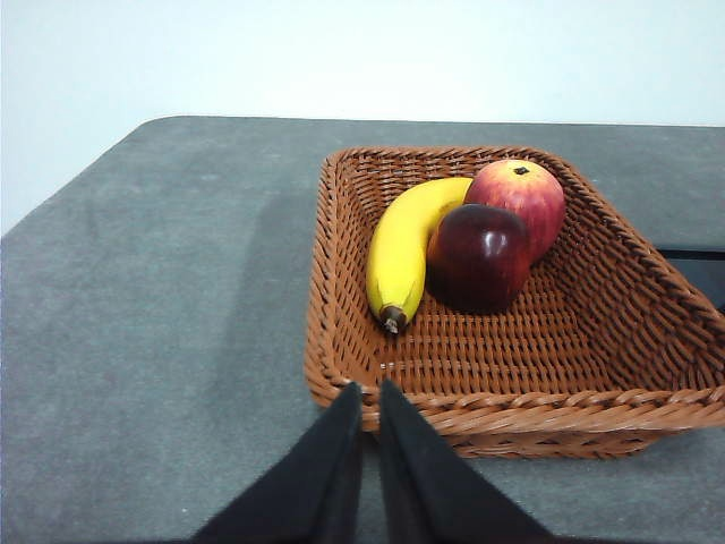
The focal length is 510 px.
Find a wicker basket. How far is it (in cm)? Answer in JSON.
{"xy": [510, 414], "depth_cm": 19.5}
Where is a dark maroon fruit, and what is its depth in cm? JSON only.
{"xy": [478, 255], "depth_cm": 30.1}
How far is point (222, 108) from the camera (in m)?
0.707
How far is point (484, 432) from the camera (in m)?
0.194
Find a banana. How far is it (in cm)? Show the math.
Location: (402, 243)
Opposite edges: (374, 231), (426, 253)
Size in the image = sqrt((426 - 374)^2 + (253 - 231)^2) = 56 px
Physical size ≈ 3.9 cm
Depth = focal length * physical size / size in the image = 510 * 3.9 / 56 = 35.5 cm
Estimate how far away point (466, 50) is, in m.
0.674
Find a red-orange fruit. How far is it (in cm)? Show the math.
Location: (521, 198)
Opposite edges: (485, 167), (557, 234)
Size in the image = sqrt((557 - 485)^2 + (234 - 167)^2) = 98 px
Physical size ≈ 6.7 cm
Depth = focal length * physical size / size in the image = 510 * 6.7 / 98 = 34.9 cm
